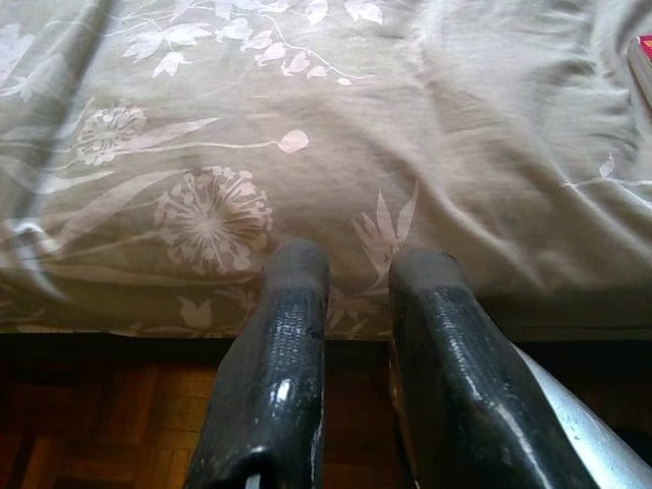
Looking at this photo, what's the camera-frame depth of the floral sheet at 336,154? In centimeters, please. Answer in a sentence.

The floral sheet at 336,154 is at a depth of 29.8 cm.

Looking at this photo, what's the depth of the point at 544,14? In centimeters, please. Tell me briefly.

The point at 544,14 is at a depth of 33.5 cm.

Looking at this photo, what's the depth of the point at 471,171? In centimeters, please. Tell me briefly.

The point at 471,171 is at a depth of 28.5 cm.

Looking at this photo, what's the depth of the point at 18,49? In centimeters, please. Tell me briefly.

The point at 18,49 is at a depth of 36.1 cm.

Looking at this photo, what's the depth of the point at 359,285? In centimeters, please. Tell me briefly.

The point at 359,285 is at a depth of 30.3 cm.

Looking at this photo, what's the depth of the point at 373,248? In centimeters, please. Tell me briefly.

The point at 373,248 is at a depth of 28.9 cm.

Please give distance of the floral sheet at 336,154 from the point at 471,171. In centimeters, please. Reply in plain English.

Straight-line distance, the floral sheet at 336,154 to the point at 471,171: 9.6 cm.

